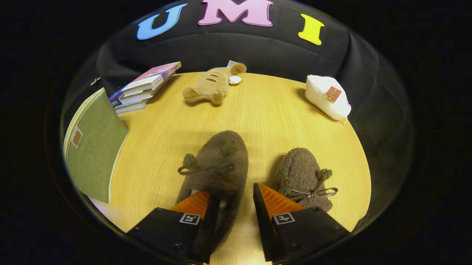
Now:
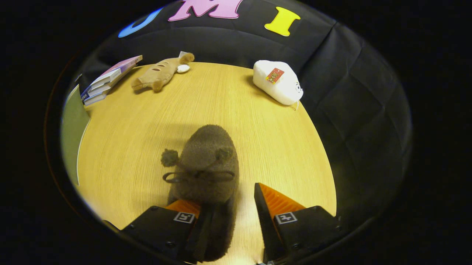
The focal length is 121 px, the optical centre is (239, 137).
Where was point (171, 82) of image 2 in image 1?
[227, 94]
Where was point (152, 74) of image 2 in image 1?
[208, 85]
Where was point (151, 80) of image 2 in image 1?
[209, 92]
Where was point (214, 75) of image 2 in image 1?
[268, 88]
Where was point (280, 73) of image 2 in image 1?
[338, 92]
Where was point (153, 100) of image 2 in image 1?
[214, 115]
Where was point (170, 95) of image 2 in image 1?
[230, 109]
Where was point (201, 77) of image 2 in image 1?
[256, 90]
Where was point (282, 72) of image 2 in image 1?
[339, 91]
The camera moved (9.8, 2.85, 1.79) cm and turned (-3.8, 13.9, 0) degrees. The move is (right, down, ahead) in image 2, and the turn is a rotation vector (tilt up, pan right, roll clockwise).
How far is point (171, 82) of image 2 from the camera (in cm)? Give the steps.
Match in image 1: (227, 94)
Lens distortion: too large to triangulate
Depth ≈ 31.4 cm
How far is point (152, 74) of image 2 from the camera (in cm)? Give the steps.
Match in image 1: (208, 85)
Lens distortion: too large to triangulate
Depth ≈ 23.7 cm
